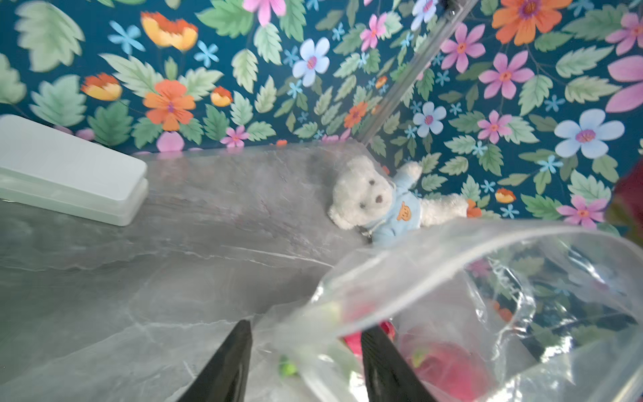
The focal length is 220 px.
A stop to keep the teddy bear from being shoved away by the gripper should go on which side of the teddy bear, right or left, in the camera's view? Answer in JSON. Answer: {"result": "right"}
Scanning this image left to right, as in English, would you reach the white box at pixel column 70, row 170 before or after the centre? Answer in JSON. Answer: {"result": "before"}
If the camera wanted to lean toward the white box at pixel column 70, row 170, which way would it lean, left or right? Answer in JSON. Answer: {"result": "left"}
